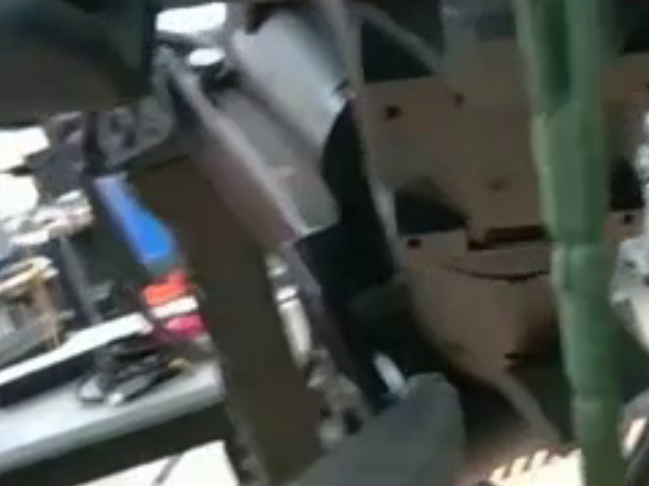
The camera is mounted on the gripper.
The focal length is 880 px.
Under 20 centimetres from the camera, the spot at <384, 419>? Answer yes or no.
yes
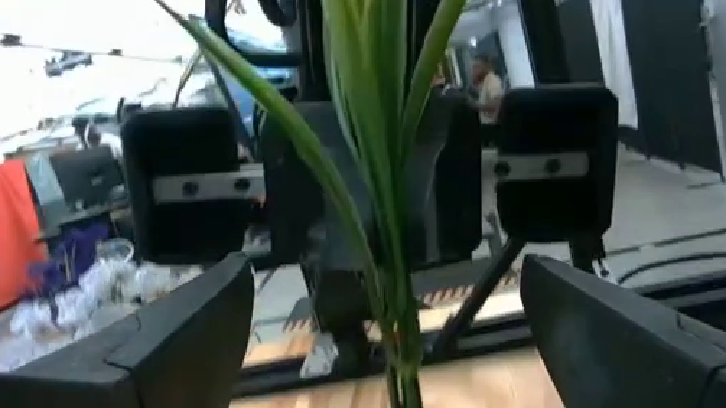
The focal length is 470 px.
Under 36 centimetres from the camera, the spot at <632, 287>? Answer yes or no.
no
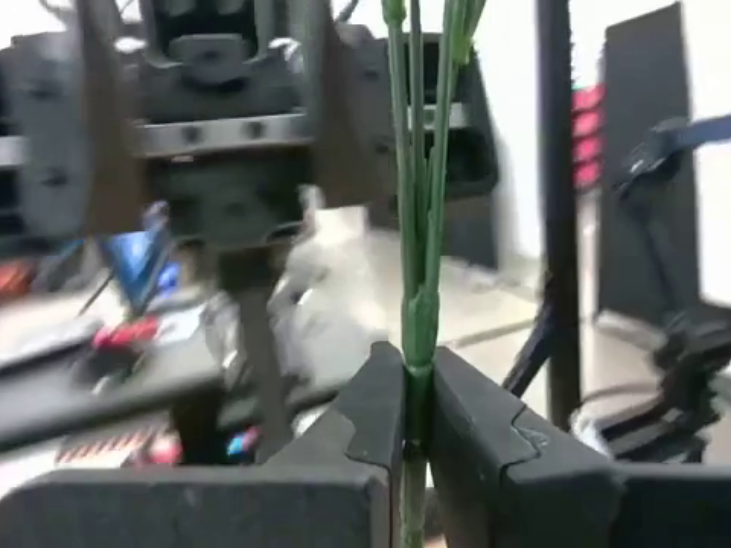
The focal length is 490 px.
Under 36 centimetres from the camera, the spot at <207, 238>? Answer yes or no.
yes
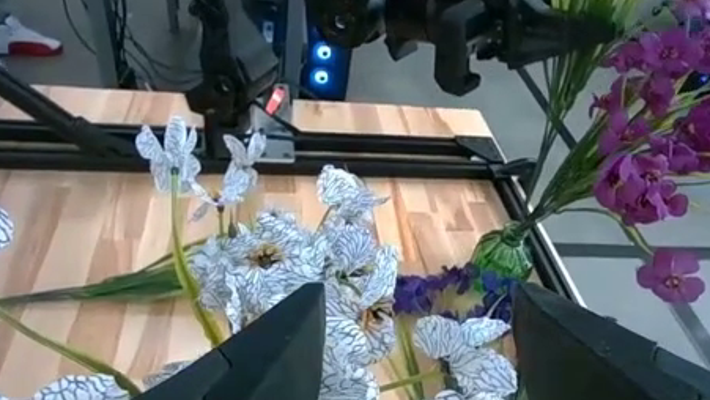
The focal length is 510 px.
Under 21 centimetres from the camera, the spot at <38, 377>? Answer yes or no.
no
